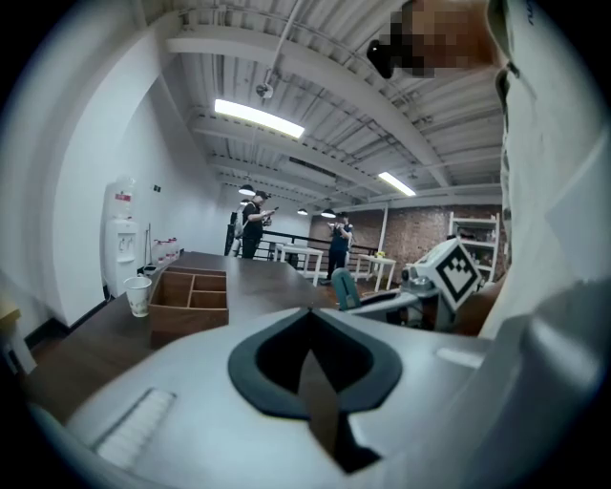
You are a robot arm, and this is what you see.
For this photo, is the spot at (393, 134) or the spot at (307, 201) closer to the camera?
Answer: The spot at (393, 134).
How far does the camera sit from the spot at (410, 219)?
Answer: 3.72 m.
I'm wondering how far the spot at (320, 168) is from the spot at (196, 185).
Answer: 3.32 m.
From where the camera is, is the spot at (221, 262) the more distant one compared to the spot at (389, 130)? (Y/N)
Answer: N.
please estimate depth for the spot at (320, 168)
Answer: 3.51 m.
